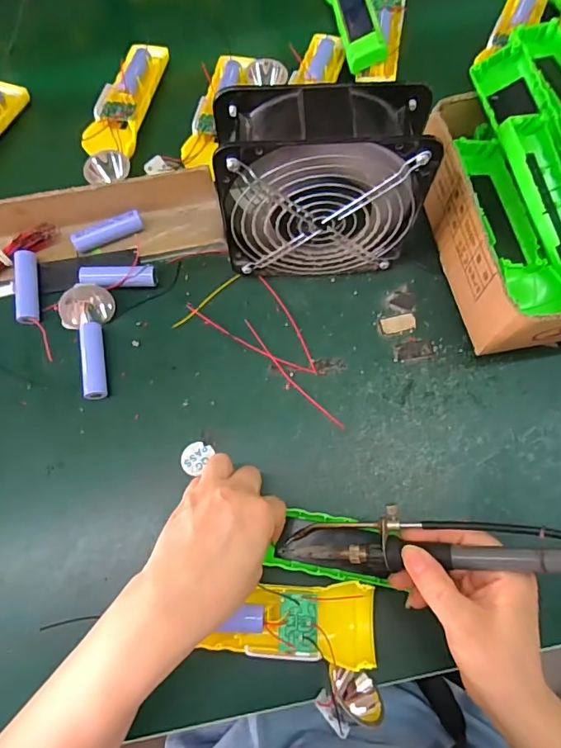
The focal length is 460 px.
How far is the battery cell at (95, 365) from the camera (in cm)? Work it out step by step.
Endpoints: (89, 321), (95, 399)
Real span ~ 6.7 cm
Span in the image = sqrt((95 - 89)**2 + (399 - 321)**2) = 78 px
Distance from the camera = focal length * real span / span in the image = 460 * 6.7 / 78 = 39.5 cm
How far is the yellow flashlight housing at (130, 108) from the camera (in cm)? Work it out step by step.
Endpoints: (140, 44), (97, 154)
Real span ~ 12.6 cm
Span in the image = sqrt((140 - 97)**2 + (154 - 44)**2) = 118 px
Distance from the camera = focal length * real span / span in the image = 460 * 12.6 / 118 = 49.1 cm
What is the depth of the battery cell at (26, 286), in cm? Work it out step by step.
Endpoints: (24, 250), (28, 323)
Real span ~ 6.6 cm
Span in the image = sqrt((28 - 24)**2 + (323 - 250)**2) = 73 px
Distance from the camera = focal length * real span / span in the image = 460 * 6.6 / 73 = 41.6 cm
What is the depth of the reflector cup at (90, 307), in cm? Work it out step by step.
Endpoints: (57, 307), (115, 307)
Real span ~ 5.1 cm
Span in the image = 115 - 57 = 58 px
Distance from the camera = focal length * real span / span in the image = 460 * 5.1 / 58 = 40.4 cm
